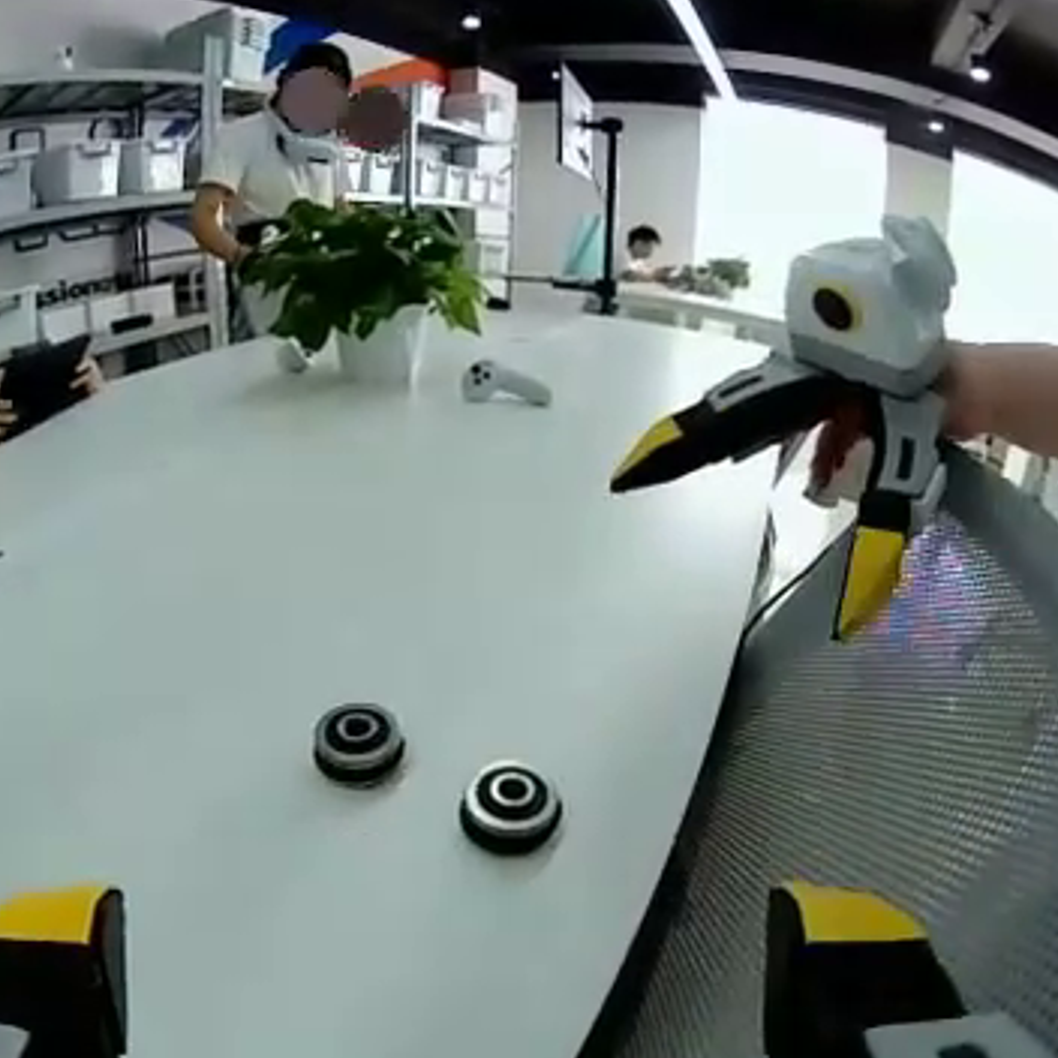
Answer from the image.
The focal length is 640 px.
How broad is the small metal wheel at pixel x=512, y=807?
about 4.2 cm
